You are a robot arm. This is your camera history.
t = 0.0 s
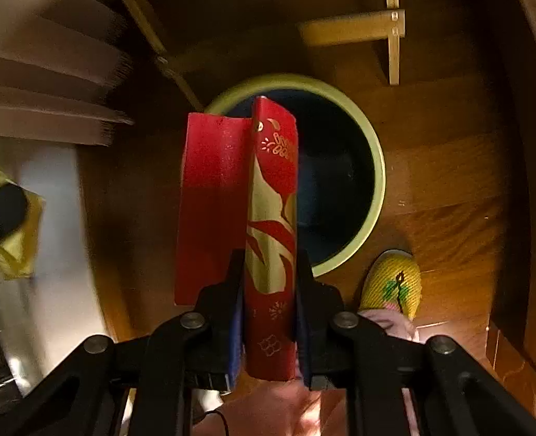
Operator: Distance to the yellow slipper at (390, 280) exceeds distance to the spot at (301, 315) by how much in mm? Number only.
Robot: 442
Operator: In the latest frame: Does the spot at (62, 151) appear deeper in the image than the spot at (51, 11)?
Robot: Yep
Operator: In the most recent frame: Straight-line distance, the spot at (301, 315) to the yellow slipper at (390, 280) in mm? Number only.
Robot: 495
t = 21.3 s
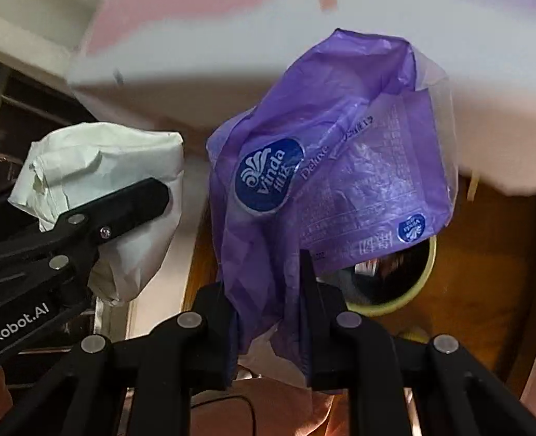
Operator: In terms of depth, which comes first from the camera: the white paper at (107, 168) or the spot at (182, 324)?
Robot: spot at (182, 324)
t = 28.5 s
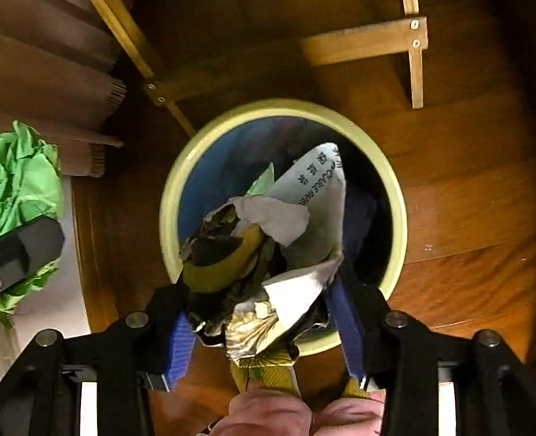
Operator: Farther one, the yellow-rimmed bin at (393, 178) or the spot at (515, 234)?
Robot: spot at (515, 234)
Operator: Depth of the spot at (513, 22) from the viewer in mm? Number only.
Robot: 355
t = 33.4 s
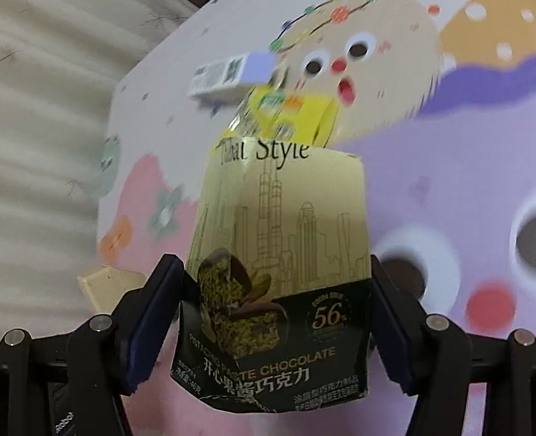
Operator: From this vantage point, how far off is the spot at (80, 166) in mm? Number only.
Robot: 552
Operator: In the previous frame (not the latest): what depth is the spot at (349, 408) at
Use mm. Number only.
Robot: 396
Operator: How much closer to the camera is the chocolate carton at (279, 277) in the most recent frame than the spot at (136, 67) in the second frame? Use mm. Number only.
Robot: 134
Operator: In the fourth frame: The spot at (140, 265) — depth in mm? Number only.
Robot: 375
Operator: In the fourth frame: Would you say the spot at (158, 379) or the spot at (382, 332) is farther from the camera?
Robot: spot at (158, 379)
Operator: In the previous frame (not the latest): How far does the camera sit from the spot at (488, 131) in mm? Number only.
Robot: 403
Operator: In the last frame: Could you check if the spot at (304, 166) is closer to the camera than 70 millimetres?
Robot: Nope
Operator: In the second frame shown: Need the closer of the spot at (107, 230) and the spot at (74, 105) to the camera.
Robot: spot at (107, 230)
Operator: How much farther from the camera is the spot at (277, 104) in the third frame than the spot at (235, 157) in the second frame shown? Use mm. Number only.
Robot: 190
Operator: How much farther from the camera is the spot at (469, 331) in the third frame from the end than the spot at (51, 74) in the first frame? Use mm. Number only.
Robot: 158
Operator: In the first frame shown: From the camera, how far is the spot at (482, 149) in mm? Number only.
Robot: 479
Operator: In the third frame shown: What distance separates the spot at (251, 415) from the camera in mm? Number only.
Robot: 406
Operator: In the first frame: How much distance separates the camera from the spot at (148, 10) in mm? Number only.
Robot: 407
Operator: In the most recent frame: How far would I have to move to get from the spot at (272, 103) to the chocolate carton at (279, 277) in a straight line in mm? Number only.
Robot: 200
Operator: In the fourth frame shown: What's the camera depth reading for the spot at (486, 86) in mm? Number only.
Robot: 157
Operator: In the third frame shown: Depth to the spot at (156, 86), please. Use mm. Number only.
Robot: 430
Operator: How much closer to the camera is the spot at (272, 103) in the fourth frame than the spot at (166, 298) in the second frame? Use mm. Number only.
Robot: 604
